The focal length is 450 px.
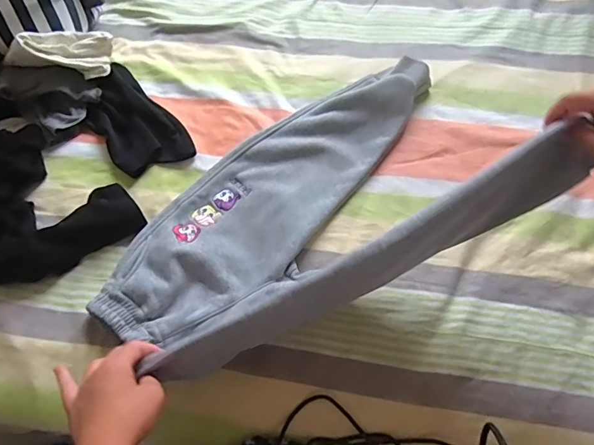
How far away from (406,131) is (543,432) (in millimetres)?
456

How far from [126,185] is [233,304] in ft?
0.894

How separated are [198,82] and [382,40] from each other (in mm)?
354

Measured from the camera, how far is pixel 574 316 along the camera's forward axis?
625 mm

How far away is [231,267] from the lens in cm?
63.3

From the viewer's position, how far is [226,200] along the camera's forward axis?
27.18 inches

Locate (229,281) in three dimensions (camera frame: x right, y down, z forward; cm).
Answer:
(-9.5, 8.3, 62.4)

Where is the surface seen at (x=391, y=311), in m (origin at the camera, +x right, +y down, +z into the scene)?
(0.127, 0.120, 0.613)

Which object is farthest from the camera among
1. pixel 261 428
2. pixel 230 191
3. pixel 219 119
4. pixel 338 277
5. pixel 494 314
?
pixel 219 119

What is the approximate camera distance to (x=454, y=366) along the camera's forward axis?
0.585 meters

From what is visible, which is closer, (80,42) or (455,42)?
(80,42)

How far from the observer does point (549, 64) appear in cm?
82.4

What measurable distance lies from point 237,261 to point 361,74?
0.423 meters

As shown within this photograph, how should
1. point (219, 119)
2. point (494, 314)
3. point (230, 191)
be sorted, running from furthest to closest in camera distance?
point (219, 119), point (230, 191), point (494, 314)

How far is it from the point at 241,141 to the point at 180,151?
10.3 cm

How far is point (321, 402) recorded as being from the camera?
56.5 centimetres

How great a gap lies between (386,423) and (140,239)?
41.7 centimetres

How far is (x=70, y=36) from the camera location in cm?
73.9

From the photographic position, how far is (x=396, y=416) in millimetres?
556

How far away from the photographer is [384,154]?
72.4cm

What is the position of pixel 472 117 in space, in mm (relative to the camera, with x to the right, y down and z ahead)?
(286, -171, 756)

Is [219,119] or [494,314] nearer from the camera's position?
[494,314]

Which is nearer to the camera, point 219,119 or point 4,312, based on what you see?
point 4,312
